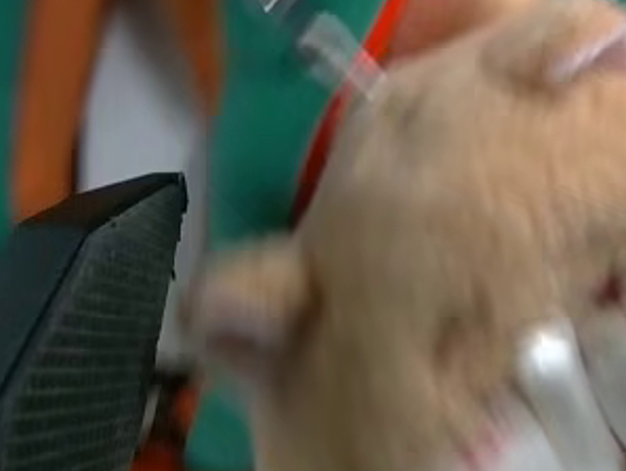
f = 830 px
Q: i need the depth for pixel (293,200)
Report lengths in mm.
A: 110 mm
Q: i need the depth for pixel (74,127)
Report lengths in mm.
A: 117 mm
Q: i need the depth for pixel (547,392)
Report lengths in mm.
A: 80 mm
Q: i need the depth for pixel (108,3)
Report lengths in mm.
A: 109 mm
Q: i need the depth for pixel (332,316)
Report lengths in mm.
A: 89 mm
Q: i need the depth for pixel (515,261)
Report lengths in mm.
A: 79 mm
